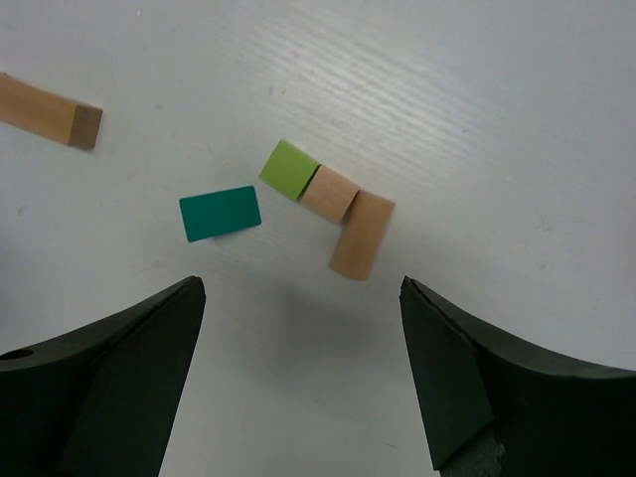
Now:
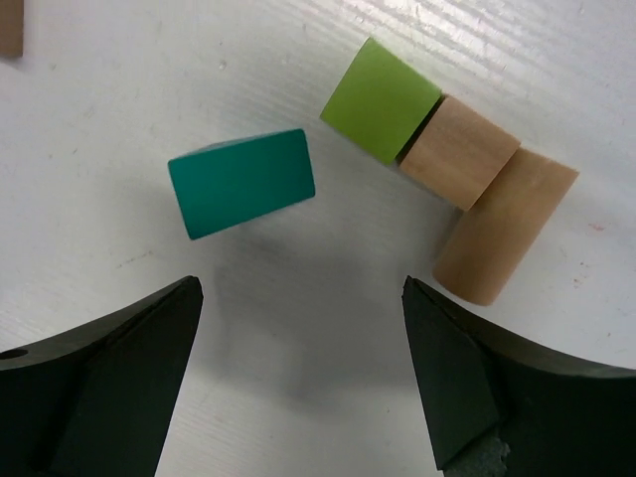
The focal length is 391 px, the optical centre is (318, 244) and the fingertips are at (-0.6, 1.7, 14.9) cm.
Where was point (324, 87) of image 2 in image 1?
[263, 163]
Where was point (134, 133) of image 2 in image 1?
[155, 189]
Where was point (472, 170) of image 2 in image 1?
[337, 202]
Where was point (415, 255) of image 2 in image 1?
[320, 257]
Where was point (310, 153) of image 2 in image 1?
[257, 198]
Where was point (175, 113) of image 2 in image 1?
[180, 178]
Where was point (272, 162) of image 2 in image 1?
[236, 202]
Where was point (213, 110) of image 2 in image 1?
[202, 176]
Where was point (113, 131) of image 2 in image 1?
[143, 188]
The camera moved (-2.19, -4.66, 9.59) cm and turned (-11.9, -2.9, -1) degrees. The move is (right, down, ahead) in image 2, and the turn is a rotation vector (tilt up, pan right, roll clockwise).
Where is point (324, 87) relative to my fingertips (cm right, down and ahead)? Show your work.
In image 1: (263, 163)
Lens distortion: small
With the camera's turn undone = (263, 163) rotated by (11.9, 2.9, 1) degrees = (282, 73)
Disparity in x = 282 − 324 = -42 px
Pixels from centre = 282 − 318 = -36 px
Depth = (focal length × move right − pixels from centre × move ahead) ÷ disparity = (391 × (-2.19) − (-36) × 9.59) ÷ (-42) = (-856.29 − (-345.24)) ÷ (-42) = -511.05 ÷ (-42) = 12.2 cm
Right of the camera = (x − centre x) × depth ÷ focal length = (324 − 318) × 12.2 ÷ 391 = 0.2 cm
Down from the camera = (y − centre y) × depth ÷ focal length = (87 − 244) × 12.2 ÷ 391 = -4.9 cm
Offset = (right, down, depth) − fingertips = (0.2, -4.9, 12.2) − (-0.6, 1.7, 14.9) = (0.8, -6.6, -2.7) cm
Would closing now pinch that exact spot? no
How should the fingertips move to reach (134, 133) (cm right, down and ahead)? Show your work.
In image 1: (155, 189)
Lens distortion: small
With the camera's turn undone = (155, 189) rotated by (11.9, 2.9, 1) degrees = (172, 102)
Disparity in x = 172 − 134 = 38 px
Pixels from centre = 172 − 318 = -146 px
Depth = (focal length × move right − pixels from centre × move ahead) ÷ disparity = (391 × (-2.19) − (-146) × 9.59) ÷ 38 = (-856.29 − (-1400.14)) ÷ 38 = 543.85 ÷ 38 = 14.3 cm
Right of the camera = (x − centre x) × depth ÷ focal length = (134 − 318) × 14.3 ÷ 391 = -6.7 cm
Down from the camera = (y − centre y) × depth ÷ focal length = (133 − 244) × 14.3 ÷ 391 = -4.1 cm
Offset = (right, down, depth) − fingertips = (-6.7, -4.1, 14.3) − (-0.6, 1.7, 14.9) = (-6.1, -5.8, -0.6) cm
Would closing now pinch that exact spot? no
